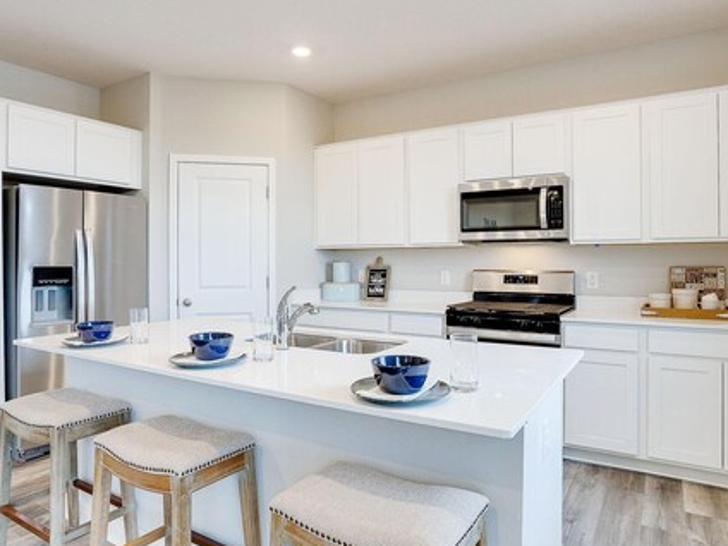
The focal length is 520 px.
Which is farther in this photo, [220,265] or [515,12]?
[220,265]

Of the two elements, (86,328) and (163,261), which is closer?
(86,328)

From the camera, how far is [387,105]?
469cm

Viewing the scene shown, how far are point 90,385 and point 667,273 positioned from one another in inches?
139

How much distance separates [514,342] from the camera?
3.41 m

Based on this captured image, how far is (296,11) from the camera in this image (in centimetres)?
306

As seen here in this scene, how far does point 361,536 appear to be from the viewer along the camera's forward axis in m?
1.25

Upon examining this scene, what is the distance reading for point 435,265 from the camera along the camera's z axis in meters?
4.44

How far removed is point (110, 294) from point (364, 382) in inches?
113

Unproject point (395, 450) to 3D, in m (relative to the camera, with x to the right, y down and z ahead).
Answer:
(0.10, 0.54, 1.60)

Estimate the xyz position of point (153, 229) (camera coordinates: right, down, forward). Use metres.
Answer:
(-1.65, -0.35, 4.10)

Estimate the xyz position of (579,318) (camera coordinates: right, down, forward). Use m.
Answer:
(1.34, 0.28, 3.29)

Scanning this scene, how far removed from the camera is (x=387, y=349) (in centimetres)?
224

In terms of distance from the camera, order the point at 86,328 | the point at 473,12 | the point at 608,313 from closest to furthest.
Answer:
the point at 86,328, the point at 473,12, the point at 608,313

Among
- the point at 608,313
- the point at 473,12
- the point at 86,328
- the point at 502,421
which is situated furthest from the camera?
the point at 608,313

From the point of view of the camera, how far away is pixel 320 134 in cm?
479

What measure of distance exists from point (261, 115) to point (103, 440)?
3.13 m

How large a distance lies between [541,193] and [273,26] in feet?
6.78

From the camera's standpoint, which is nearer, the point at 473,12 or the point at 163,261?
the point at 473,12

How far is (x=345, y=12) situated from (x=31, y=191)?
229 cm

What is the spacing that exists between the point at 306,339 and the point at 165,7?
6.91 ft

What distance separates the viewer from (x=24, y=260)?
10.9 ft

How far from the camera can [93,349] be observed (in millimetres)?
2121
